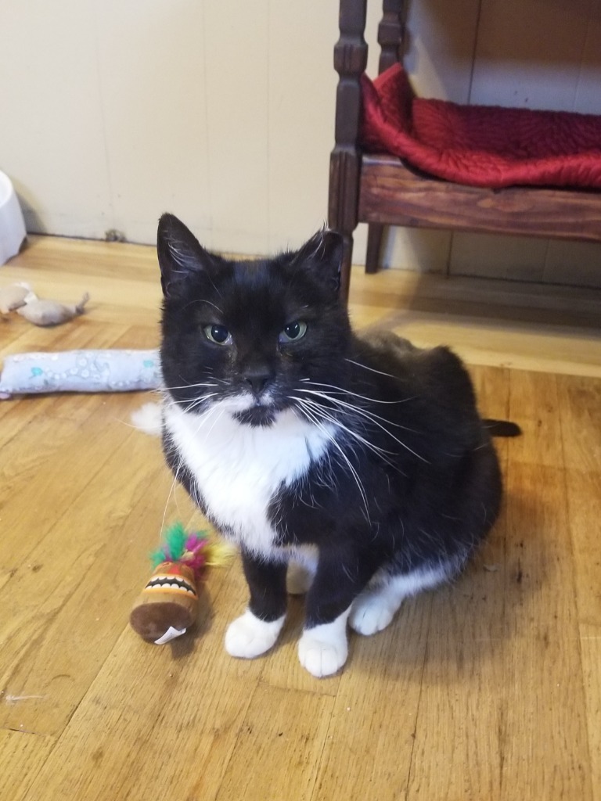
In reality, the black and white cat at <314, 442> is 20.6 cm wide.
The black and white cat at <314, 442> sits 75.7 cm from the camera.
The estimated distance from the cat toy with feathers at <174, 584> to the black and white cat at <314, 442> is 17.8 cm.
